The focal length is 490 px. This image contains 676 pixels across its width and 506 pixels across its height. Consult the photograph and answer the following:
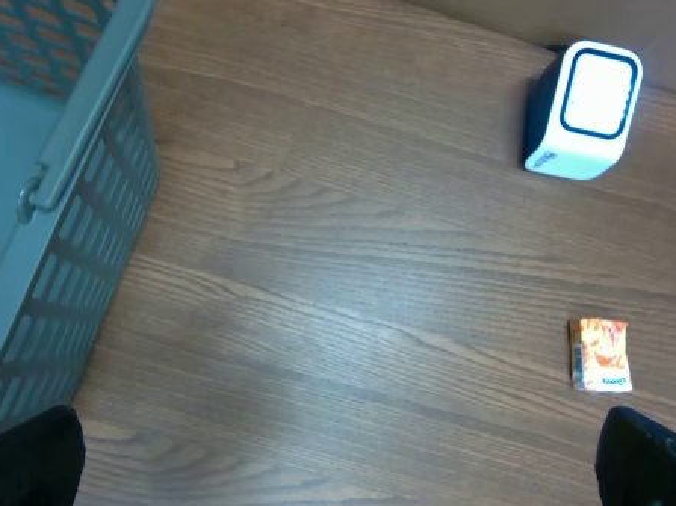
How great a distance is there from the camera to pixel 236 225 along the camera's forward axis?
19.98 inches

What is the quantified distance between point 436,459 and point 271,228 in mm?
289

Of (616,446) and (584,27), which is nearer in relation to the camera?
(616,446)

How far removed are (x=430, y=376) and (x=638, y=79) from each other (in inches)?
14.85

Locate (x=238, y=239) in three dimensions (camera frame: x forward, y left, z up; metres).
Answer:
(0.505, 0.103, 0.014)

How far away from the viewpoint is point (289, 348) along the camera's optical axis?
491 mm

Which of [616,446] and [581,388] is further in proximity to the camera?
[581,388]

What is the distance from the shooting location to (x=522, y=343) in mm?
529

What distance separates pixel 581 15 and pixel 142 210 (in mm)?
515

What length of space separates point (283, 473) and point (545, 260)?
36.0 centimetres

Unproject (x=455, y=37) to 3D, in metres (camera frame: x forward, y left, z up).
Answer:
(0.591, -0.141, 0.258)

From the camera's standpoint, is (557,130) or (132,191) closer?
(132,191)

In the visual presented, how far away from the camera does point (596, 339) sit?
1.678ft

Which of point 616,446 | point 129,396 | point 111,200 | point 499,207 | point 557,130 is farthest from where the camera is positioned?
point 499,207

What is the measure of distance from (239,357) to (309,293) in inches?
3.69

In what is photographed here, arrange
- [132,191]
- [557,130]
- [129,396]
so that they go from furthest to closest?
[557,130] > [129,396] > [132,191]

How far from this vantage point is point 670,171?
599 millimetres

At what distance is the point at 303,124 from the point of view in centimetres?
54.1

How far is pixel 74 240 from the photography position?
29.6cm

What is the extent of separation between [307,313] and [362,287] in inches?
2.48

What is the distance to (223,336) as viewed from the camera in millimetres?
484

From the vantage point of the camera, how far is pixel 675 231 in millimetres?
584

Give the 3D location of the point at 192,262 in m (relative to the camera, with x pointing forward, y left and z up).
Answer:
(0.494, 0.147, -0.009)
